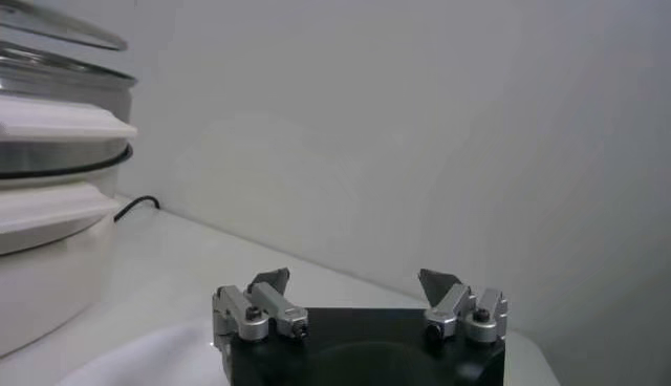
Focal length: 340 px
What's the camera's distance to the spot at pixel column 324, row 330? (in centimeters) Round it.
15 centimetres
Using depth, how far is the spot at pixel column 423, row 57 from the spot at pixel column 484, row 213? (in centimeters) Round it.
23 centimetres
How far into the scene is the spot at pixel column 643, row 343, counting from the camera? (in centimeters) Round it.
45 centimetres
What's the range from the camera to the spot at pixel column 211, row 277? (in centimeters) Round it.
44 centimetres
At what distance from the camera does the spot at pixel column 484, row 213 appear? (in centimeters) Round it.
47 centimetres
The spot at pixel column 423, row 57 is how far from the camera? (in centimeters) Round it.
45 centimetres
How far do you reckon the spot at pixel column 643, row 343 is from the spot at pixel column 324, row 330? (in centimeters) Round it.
52 centimetres
